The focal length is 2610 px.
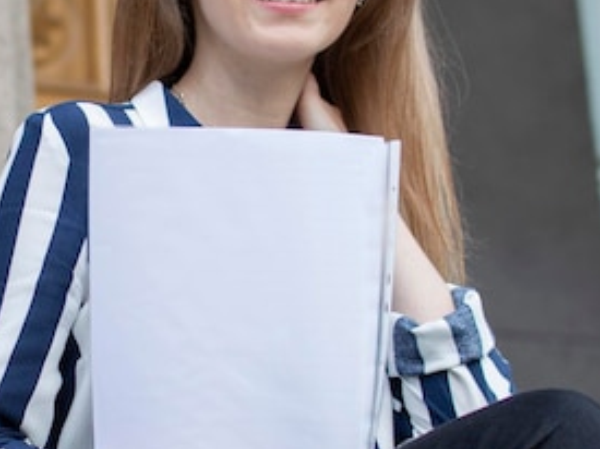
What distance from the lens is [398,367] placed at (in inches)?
113

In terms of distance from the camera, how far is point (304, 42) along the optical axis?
9.94 ft

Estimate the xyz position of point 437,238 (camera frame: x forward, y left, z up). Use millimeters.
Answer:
(3134, -164, -17)

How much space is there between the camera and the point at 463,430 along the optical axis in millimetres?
2403

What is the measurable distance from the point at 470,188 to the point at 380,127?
4.52 meters

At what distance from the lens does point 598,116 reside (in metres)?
8.24

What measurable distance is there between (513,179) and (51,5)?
59.2 inches

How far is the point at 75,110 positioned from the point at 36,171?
0.34 ft

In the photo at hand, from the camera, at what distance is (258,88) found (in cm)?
308

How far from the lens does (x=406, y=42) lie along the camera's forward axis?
3215mm

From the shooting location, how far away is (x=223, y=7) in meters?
3.02

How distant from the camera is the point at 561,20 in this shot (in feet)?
26.5

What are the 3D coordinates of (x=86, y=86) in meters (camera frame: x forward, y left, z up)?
(7.25, 0.59, 0.39)

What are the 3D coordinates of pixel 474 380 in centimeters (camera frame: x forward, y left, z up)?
(285, -19, -17)

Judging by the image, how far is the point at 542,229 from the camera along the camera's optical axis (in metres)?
7.83

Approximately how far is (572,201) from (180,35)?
16.2 ft

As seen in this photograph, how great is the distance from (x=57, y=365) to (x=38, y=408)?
0.17 feet

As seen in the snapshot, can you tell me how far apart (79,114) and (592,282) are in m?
5.16
